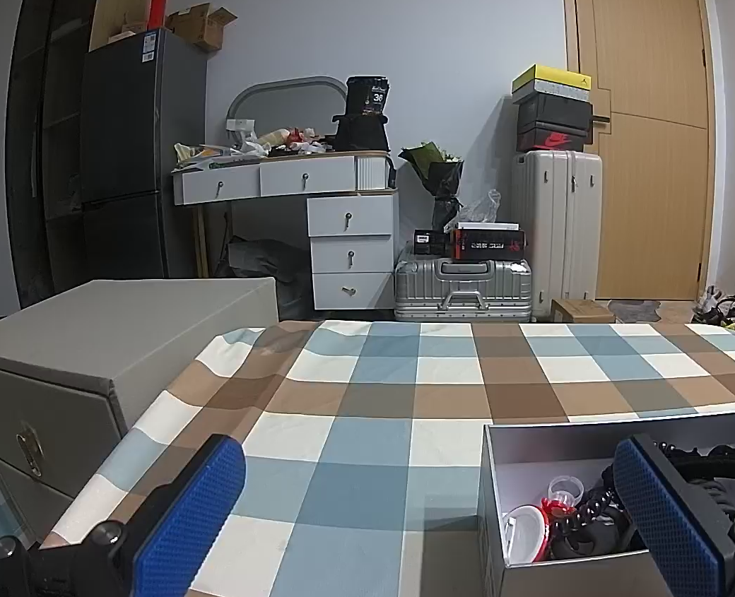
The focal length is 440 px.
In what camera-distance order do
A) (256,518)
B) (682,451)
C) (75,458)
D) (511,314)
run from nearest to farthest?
(682,451), (256,518), (75,458), (511,314)

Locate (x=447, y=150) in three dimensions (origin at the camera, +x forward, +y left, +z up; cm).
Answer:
(201.8, -37.6, 72.9)

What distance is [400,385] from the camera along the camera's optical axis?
15.92 inches

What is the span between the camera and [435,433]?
1.047ft

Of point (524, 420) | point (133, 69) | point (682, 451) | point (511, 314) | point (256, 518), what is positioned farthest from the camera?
point (133, 69)

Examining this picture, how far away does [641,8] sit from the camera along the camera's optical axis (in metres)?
1.632

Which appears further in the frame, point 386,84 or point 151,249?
point 151,249

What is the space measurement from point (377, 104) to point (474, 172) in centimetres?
64.9

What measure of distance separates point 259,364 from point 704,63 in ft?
8.869

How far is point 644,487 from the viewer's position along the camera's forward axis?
7.8 cm

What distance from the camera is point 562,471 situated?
0.690ft

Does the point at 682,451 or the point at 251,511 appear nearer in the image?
the point at 682,451

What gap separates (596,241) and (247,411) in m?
1.596

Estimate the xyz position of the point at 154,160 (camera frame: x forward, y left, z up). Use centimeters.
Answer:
(170.5, 96.2, 60.9)

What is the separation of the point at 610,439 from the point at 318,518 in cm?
17.5

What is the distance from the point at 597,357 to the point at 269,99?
203.5 cm

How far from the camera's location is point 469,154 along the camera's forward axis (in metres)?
2.012

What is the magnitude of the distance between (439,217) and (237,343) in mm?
1609

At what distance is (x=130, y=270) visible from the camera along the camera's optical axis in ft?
6.129

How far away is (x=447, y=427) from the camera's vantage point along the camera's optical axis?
327mm

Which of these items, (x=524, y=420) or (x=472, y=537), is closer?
(x=472, y=537)

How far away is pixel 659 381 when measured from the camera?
0.361 meters

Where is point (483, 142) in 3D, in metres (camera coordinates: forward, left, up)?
(1.987, -0.547, 0.773)
